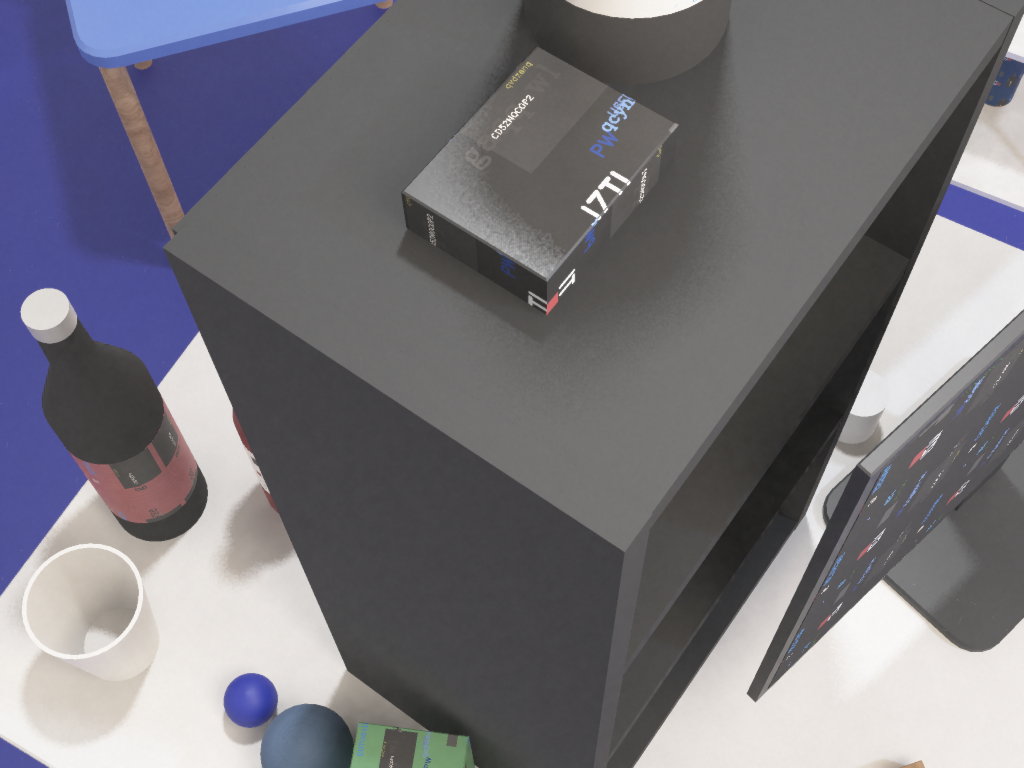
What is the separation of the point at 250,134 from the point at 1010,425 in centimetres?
146.3

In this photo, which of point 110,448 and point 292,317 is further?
point 110,448

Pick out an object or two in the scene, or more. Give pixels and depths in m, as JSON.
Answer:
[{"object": "box", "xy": [540, 178], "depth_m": 0.534}, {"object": "bottle", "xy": [115, 424], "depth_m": 0.959}]

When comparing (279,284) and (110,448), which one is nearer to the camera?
(279,284)

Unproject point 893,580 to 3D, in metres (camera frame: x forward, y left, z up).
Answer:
(1.091, -0.294, -0.151)

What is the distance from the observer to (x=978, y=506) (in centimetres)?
111.7

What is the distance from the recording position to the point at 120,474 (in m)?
1.011

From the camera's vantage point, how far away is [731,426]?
2.374 ft

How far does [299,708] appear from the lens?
1.009 metres

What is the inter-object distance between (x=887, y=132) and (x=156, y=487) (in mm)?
657

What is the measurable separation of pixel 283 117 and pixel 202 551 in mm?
613

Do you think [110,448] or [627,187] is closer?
[627,187]

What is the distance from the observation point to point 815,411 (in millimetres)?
938

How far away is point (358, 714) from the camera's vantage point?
1061 mm

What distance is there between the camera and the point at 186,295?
582 mm

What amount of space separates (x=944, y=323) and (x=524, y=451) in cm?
78.9

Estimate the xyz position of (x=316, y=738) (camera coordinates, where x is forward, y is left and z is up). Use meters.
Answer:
(0.988, 0.137, -0.248)

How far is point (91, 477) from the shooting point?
1.027 m
